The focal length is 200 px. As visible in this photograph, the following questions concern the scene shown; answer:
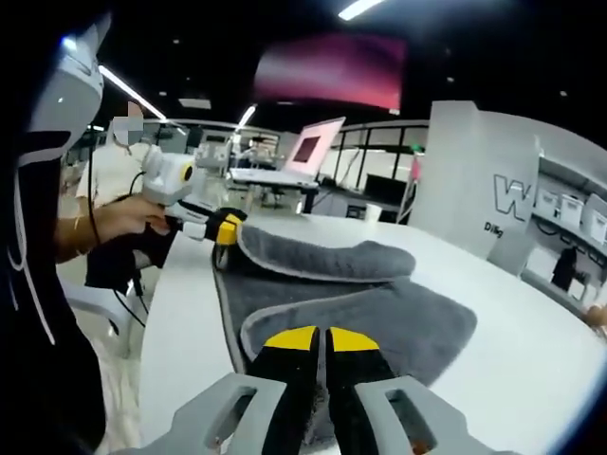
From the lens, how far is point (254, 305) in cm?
21.3

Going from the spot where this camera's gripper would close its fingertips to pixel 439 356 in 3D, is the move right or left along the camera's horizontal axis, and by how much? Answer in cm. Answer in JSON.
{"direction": "right", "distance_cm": 13.0}

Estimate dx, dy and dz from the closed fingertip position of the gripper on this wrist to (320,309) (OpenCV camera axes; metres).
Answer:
(-0.004, 0.030, 0.096)

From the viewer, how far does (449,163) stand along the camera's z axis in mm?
2323

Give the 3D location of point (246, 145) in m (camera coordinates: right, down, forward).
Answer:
(-1.818, -2.425, 4.827)

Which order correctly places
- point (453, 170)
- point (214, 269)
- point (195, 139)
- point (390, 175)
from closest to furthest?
point (214, 269) → point (453, 170) → point (195, 139) → point (390, 175)

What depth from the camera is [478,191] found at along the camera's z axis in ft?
6.62

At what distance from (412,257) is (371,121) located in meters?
4.94

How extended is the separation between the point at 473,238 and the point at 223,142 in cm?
582.9

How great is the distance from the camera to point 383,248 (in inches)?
14.94

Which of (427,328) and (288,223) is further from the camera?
(288,223)

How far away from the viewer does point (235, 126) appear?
4712 millimetres

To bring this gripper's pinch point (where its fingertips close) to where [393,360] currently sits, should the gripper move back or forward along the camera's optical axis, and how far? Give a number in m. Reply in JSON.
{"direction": "forward", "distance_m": 0.031}

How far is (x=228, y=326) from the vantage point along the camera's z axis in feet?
0.57

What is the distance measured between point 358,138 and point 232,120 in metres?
3.50

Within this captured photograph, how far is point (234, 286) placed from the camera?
23.8cm

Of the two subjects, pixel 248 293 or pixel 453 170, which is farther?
pixel 453 170

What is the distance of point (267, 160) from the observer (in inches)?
189.70

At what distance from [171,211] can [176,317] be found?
0.441ft

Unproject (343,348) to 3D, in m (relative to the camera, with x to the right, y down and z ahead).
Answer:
(0.014, 0.052, 0.082)

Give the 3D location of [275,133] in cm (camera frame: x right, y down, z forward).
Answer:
(-104.4, -280.1, 494.1)

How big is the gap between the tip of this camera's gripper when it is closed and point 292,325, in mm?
75

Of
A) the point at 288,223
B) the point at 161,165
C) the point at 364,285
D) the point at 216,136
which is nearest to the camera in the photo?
the point at 161,165

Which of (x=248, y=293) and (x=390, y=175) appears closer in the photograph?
(x=248, y=293)

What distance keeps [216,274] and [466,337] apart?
1.204 feet

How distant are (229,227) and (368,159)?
4778mm

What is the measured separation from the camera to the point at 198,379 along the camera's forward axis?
0.11m
